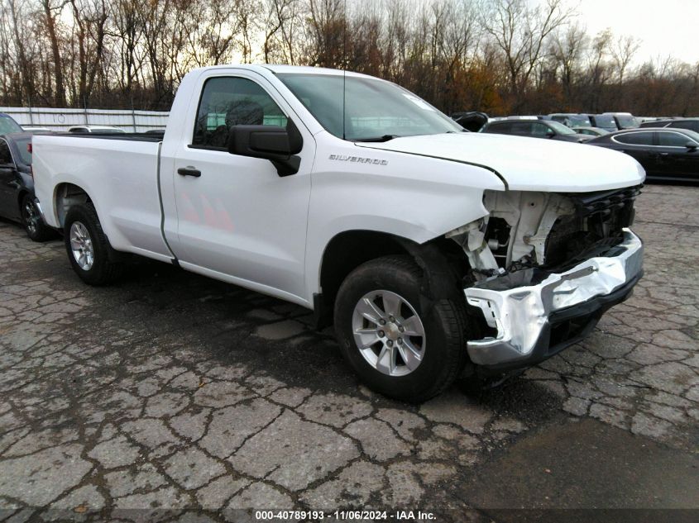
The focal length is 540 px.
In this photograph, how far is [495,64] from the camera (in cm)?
4522

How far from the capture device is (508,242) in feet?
9.46

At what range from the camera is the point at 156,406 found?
3205mm

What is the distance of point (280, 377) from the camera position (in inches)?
140

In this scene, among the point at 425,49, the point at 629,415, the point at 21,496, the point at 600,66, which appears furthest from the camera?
the point at 600,66

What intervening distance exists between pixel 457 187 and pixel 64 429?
8.08ft

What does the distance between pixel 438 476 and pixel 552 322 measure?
3.04 ft

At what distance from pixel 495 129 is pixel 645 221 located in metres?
9.67

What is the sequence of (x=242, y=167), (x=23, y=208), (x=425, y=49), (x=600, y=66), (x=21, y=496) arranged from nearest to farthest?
(x=21, y=496), (x=242, y=167), (x=23, y=208), (x=425, y=49), (x=600, y=66)

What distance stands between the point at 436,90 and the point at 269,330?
3458 cm

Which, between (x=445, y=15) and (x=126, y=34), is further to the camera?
(x=445, y=15)

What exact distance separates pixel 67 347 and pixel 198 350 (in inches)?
39.1

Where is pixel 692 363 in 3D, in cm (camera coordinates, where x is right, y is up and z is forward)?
(232, -69, 369)

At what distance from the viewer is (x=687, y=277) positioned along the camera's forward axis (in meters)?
5.70

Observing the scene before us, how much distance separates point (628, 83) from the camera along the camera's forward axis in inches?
2240

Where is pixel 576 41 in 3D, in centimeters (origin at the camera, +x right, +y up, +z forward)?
(2332, 2264, 5603)

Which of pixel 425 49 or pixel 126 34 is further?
pixel 425 49

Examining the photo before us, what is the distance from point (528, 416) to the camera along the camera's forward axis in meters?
3.06

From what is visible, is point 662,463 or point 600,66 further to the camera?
point 600,66

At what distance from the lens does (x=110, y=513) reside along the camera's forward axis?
2.34m

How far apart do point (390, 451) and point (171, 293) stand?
3241mm

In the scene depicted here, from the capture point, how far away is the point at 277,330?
14.3ft

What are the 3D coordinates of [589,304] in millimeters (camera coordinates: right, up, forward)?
(1257, -225, 2854)
